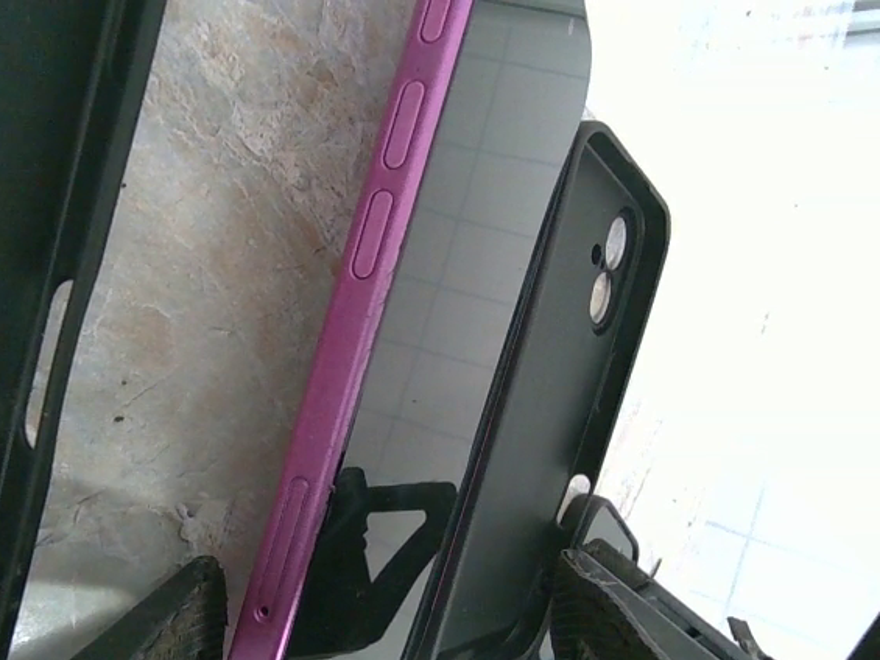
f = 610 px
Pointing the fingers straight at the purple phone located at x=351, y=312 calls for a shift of 1 cm left and 4 cm up.
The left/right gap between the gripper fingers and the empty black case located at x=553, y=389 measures 5 cm right.
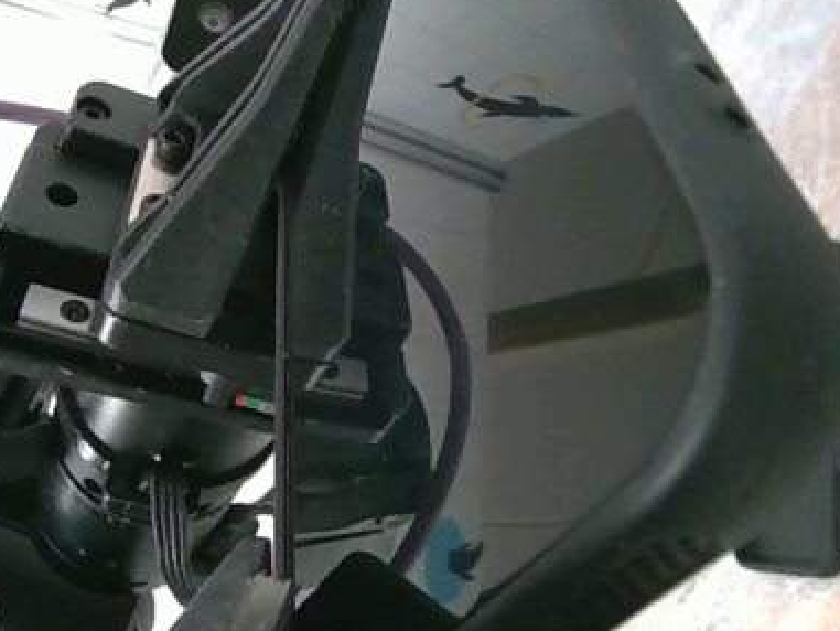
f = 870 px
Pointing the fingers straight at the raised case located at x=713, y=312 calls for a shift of 2 cm right and 5 cm up.
